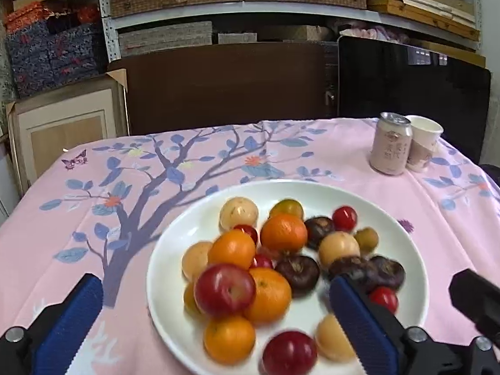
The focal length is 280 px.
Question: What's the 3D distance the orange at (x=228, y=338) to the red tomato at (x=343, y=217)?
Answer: 181 mm

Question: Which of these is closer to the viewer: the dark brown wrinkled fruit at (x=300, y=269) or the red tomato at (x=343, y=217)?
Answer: the dark brown wrinkled fruit

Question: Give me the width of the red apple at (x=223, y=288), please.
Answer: 40 mm

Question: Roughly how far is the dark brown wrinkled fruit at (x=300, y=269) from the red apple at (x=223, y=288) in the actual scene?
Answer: 92 mm

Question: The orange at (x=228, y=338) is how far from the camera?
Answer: 169 mm

